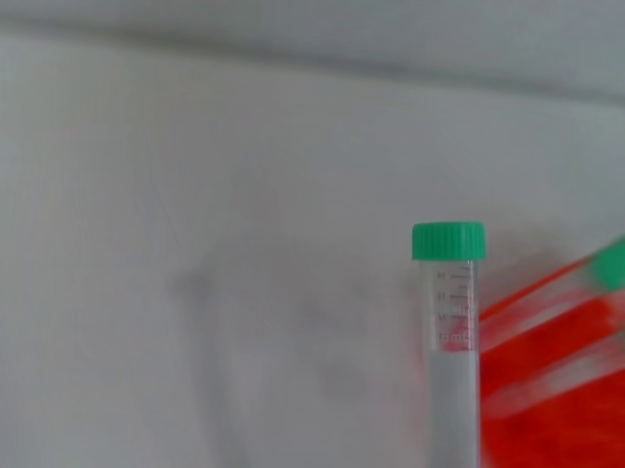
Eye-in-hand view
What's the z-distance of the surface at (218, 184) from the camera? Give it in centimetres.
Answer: 37.8 cm
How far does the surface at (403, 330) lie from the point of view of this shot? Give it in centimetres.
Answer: 40.3 cm
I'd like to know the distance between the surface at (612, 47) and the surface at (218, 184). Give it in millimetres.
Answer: 507 mm
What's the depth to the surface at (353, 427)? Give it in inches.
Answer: 13.5 in
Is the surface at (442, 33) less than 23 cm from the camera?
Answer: no
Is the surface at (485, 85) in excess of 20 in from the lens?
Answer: yes
